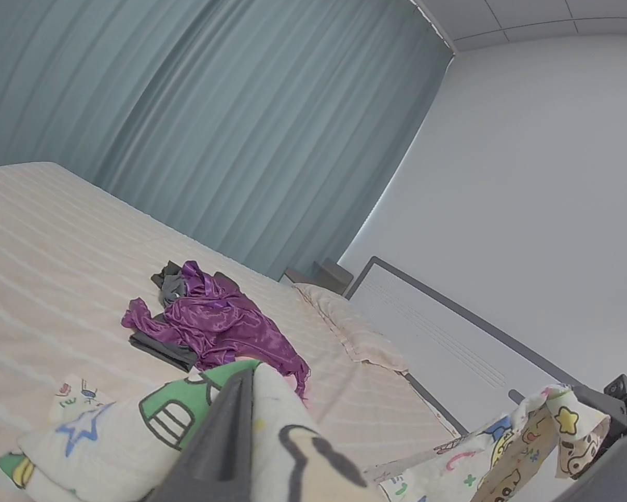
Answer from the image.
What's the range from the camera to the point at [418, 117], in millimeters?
~2093mm
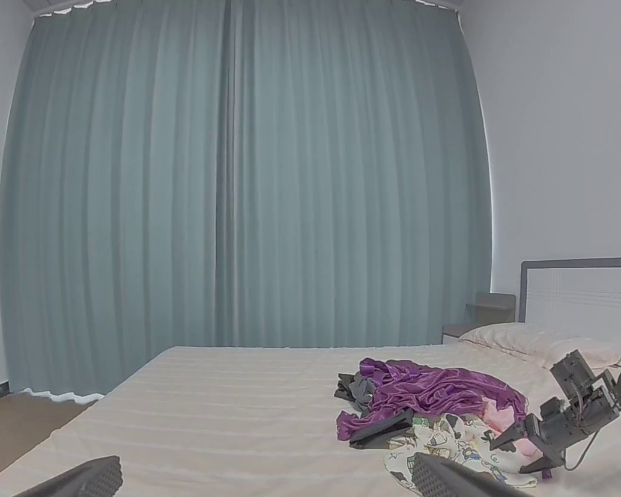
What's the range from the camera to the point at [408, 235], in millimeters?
~1920mm
